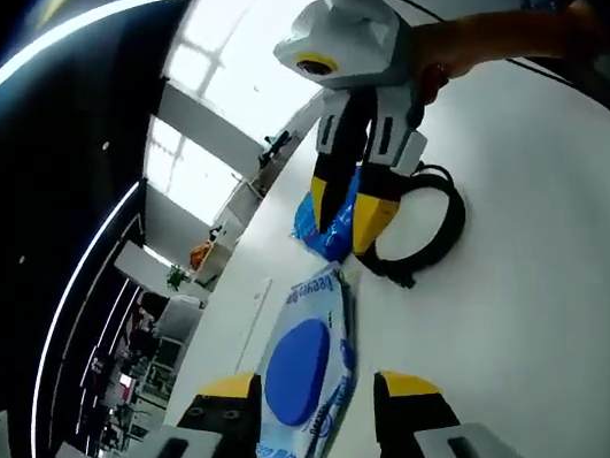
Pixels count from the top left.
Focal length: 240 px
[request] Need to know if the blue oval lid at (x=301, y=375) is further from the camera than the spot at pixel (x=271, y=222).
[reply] no
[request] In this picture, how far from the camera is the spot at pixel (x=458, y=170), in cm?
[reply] about 21.7 centimeters
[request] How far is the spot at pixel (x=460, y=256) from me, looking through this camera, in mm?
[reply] about 161 millimeters
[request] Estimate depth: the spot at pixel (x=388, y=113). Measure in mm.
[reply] about 140 millimeters
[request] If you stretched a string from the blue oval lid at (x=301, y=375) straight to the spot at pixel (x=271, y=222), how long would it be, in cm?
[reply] about 60.2 centimeters
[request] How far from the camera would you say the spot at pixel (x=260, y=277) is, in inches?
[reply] about 20.6 inches
